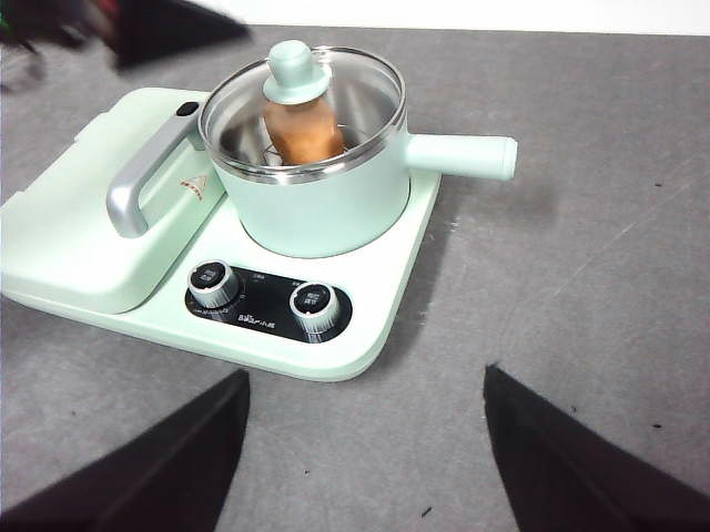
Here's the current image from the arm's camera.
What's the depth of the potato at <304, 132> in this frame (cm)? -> About 37.6 cm
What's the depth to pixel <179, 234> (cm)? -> About 41.1 cm
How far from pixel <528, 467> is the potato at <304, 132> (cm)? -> About 32.2 cm
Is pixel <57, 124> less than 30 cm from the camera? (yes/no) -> No
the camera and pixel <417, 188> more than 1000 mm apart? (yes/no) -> No
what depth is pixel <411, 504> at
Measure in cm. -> About 32.6 cm
